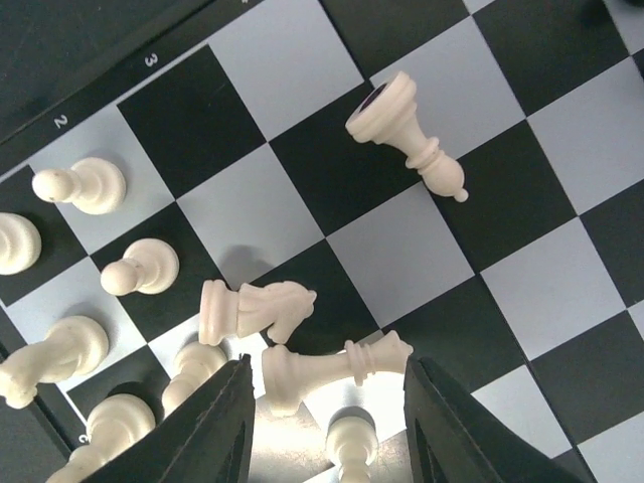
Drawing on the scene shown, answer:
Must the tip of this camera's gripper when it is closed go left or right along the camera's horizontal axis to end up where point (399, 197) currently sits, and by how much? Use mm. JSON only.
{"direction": "right", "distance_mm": 20}

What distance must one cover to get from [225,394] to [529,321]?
0.294 ft

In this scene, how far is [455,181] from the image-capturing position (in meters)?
0.10

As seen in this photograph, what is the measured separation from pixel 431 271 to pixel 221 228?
2.42 inches

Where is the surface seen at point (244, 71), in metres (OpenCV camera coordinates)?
(-0.020, -0.047, 0.108)

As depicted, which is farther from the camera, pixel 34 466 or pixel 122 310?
pixel 34 466

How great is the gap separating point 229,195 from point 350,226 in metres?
0.04

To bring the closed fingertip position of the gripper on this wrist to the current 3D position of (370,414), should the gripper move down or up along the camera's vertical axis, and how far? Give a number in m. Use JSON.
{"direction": "down", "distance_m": 0.019}

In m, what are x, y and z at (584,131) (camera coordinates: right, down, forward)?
(0.073, -0.031, 0.107)

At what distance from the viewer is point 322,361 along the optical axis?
10.6cm

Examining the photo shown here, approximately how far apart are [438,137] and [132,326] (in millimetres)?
105

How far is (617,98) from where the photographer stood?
4.17 inches

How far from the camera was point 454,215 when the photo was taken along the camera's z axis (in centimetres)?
11.1

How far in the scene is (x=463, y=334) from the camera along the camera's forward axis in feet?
0.38

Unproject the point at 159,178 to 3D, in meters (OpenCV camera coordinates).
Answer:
(-0.045, -0.018, 0.113)

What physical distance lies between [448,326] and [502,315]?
0.02m

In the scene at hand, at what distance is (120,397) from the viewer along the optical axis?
4.62 inches

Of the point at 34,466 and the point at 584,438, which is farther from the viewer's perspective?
the point at 34,466

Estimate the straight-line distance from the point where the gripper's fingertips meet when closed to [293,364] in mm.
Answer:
13

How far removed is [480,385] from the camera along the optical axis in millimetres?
117

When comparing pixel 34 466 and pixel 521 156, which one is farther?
pixel 34 466

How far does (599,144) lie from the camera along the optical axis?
0.353ft

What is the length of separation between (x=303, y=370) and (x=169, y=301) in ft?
0.15

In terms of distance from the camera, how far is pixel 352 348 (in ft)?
0.35

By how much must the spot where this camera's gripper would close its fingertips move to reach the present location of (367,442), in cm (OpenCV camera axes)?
(1.2, 2.4, 1.7)
